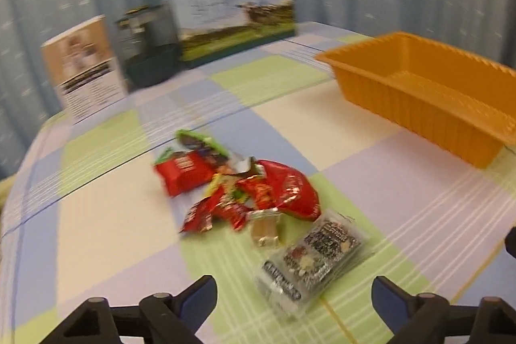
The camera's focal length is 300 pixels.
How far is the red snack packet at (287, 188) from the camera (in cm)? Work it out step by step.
Real span: about 3.1 cm
Opposite edges: (273, 195), (308, 180)
Apparent span = sqrt((308 - 273)^2 + (195 - 180)^2) = 38 px
Depth = focal length * real span / apparent span = 300 * 3.1 / 38 = 24.5 cm
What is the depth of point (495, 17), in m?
0.789
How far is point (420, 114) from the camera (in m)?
0.293
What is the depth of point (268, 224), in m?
0.238
